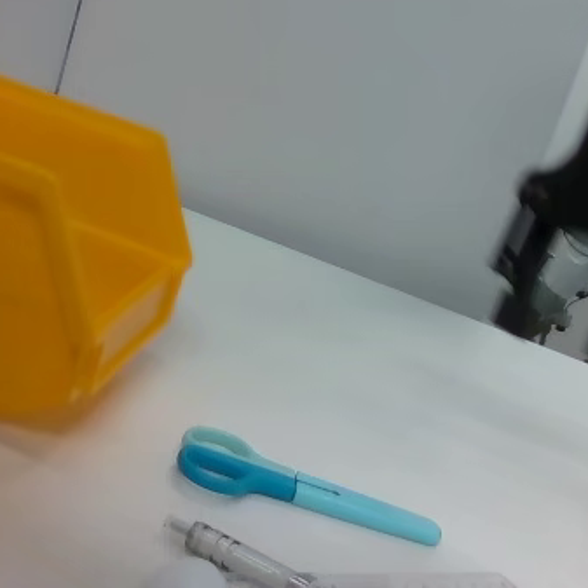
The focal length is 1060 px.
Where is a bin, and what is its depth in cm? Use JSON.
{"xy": [54, 191], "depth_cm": 42.5}
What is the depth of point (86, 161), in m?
0.559
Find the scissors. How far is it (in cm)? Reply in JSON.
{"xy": [217, 458], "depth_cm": 47.8}
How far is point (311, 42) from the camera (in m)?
0.854
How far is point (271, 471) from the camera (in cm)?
47.6
